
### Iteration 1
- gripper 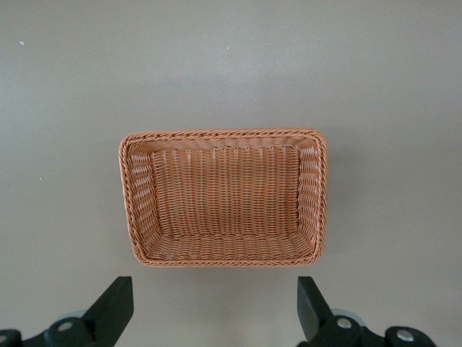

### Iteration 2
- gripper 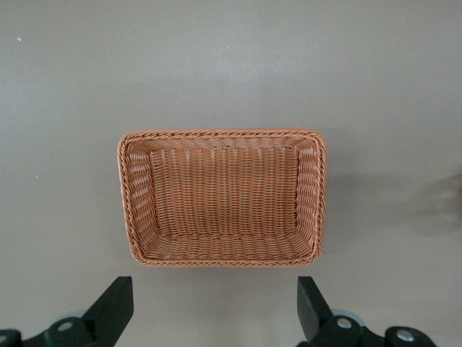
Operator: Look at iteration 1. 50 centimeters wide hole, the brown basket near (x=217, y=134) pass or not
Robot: yes
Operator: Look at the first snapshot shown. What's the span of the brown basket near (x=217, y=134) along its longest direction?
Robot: 34.3 centimeters
